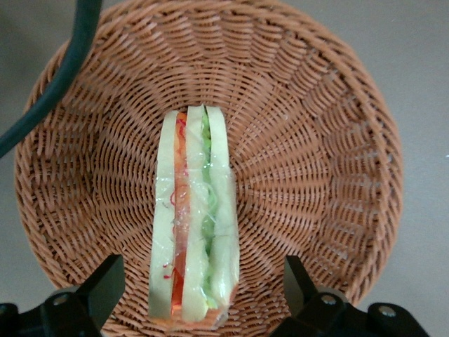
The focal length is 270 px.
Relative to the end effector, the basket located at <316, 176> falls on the right.
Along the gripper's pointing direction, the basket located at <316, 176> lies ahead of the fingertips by 7.8cm.
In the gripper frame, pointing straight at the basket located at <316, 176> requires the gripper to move up.
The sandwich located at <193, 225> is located 2.3cm from the end effector's fingertips.
